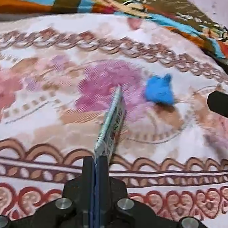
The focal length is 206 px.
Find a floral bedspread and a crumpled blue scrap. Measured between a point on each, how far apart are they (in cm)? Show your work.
Floral bedspread: pixel (18, 113), depth ≈ 15.2 cm
Crumpled blue scrap: pixel (160, 91), depth ≈ 19.0 cm
Offset across the image ≈ 12.4 cm
Depth offset = 19.0 − 15.2 = 3.8 cm
Total distance = √(offset across the image² + depth offset²) = √(12.4² + 3.8²) = 13.0 cm
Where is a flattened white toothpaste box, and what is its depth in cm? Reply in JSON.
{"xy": [111, 123], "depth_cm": 14.6}
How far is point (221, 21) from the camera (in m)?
1.261
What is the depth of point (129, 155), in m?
0.148
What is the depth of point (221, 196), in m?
0.143
